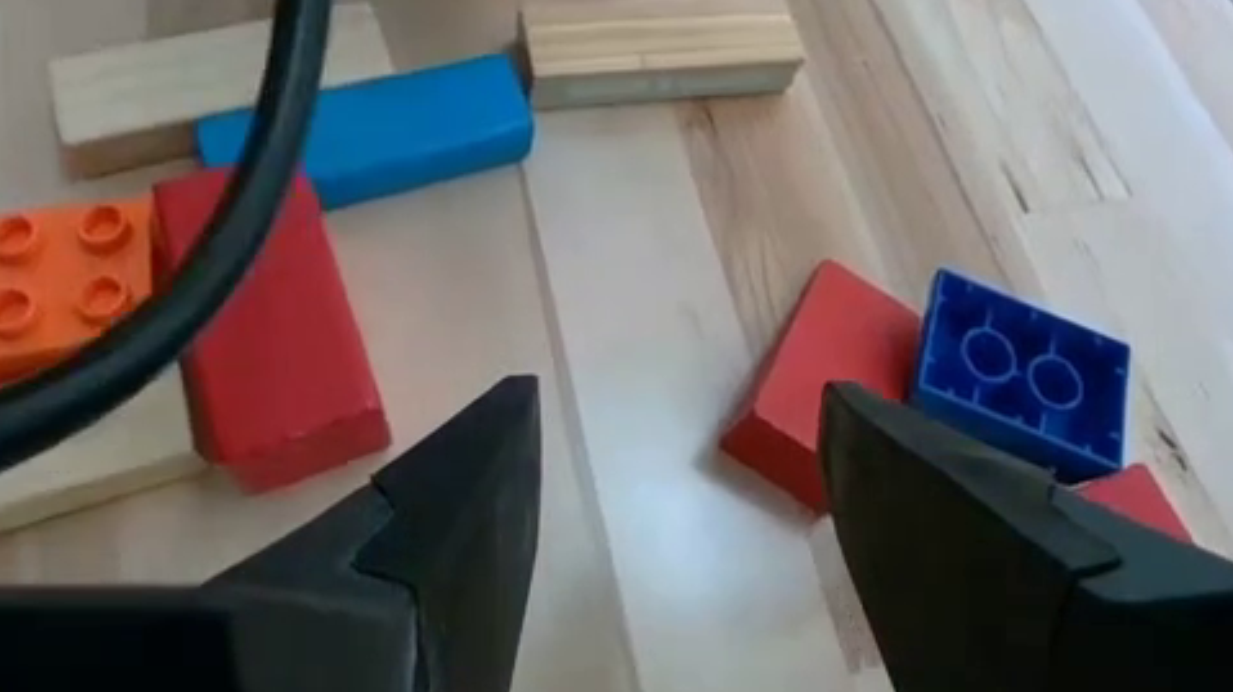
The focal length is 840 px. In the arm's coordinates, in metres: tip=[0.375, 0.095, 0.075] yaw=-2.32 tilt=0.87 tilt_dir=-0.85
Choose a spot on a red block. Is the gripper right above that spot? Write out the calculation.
Red block: at (274, 327)
Where the gripper would land: (612, 536)
Error right in the image ≈ -0.068 m
Error up in the image ≈ 0.029 m
Image right, in the arm's axes = (cos(yaw), sin(yaw)) = (cos(-2.32), sin(-2.32)) = (-0.681, -0.732)
Image up, in the arm's axes = (-sin(yaw), cos(yaw)) = (0.732, -0.681)
Move = error right · image right + error up · image up = -0.068 · (-0.681, -0.732) + 0.029 · (0.732, -0.681) = (0.068, 0.030) m
Target = tip + move = (0.375, 0.095) + (0.068, 0.030) = (0.443, 0.125) m
Distance to move = √(0.068² + 0.030²) = 0.074 m
Lined up (within 0.02 m)? 0.074 ≥ 0.02, so no
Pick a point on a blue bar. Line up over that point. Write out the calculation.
Blue bar: at (364, 129)
Where the gripper would land: (612, 536)
Error right in the image ≈ -0.061 m
Error up in the image ≈ 0.086 m
Image right, in the arm's axes = (cos(yaw), sin(yaw)) = (cos(-2.32), sin(-2.32)) = (-0.681, -0.732)
Image up, in the arm's axes = (-sin(yaw), cos(yaw)) = (0.732, -0.681)
Move = error right · image right + error up · image up = -0.061 · (-0.681, -0.732) + 0.086 · (0.732, -0.681) = (0.104, -0.014) m
Target = tip + move = (0.375, 0.095) + (0.104, -0.014) = (0.479, 0.081) m
Distance to move = √(0.104² + (-0.014)²) = 0.105 m
Lined up before moving (within 0.02 m)? 0.105 ≥ 0.02, so no
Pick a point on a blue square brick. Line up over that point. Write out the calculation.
Blue square brick: at (1028, 374)
Where the gripper would land: (612, 536)
Error right in the image ≈ 0.091 m
Error up in the image ≈ 0.033 m
Image right, in the arm's axes = (cos(yaw), sin(yaw)) = (cos(-2.32), sin(-2.32)) = (-0.681, -0.732)
Image up, in the arm's axes = (-sin(yaw), cos(yaw)) = (0.732, -0.681)
Move = error right · image right + error up · image up = 0.091 · (-0.681, -0.732) + 0.033 · (0.732, -0.681) = (-0.038, -0.089) m
Target = tip + move = (0.375, 0.095) + (-0.038, -0.089) = (0.337, 0.006) m
Distance to move = √((-0.038)² + (-0.089)²) = 0.097 m
Lined up before moving (within 0.02 m)? 0.097 ≥ 0.02, so no
